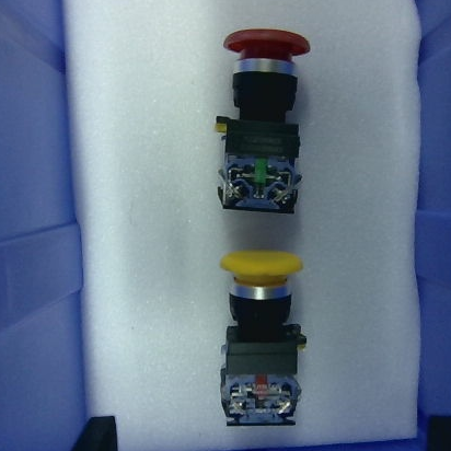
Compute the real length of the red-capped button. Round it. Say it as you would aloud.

Four centimetres.

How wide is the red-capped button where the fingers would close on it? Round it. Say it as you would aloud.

One centimetre.

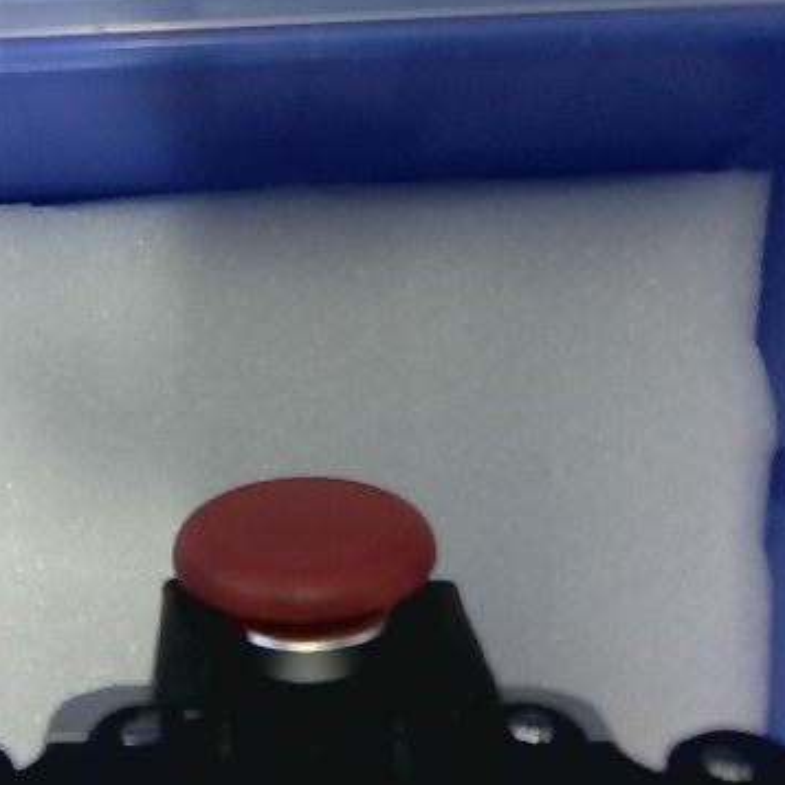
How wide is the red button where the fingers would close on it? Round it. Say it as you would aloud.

Four centimetres.

